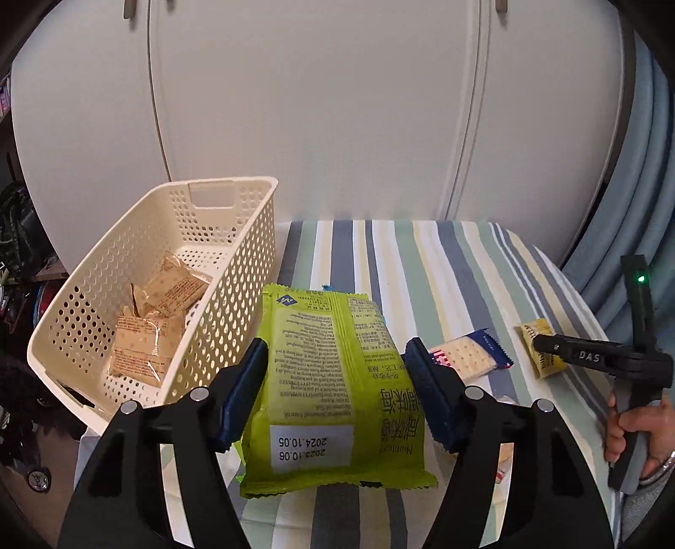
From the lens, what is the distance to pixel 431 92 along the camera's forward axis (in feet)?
0.904

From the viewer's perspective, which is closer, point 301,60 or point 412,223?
point 301,60

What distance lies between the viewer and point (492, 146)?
0.327m

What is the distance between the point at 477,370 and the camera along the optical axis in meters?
0.210

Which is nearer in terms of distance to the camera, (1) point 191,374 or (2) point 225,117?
(1) point 191,374

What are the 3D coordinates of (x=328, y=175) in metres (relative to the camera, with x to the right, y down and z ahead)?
(-0.009, -0.150, 0.363)

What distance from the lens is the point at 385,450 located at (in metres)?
0.081

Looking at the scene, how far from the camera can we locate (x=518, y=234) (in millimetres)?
445

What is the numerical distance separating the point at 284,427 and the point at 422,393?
2.00 inches

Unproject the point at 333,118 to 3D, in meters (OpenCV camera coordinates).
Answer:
(-0.001, -0.214, 0.305)

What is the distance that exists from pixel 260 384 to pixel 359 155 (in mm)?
340

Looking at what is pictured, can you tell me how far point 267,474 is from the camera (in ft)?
0.221

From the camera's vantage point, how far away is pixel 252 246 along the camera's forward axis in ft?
0.720

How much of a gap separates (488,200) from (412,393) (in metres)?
0.435

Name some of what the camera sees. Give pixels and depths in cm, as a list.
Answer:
- green snack bag [333, 392]: 8.9 cm

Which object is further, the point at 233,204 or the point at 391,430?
the point at 233,204

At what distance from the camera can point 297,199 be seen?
1.261 feet

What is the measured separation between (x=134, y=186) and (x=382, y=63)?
0.426 metres
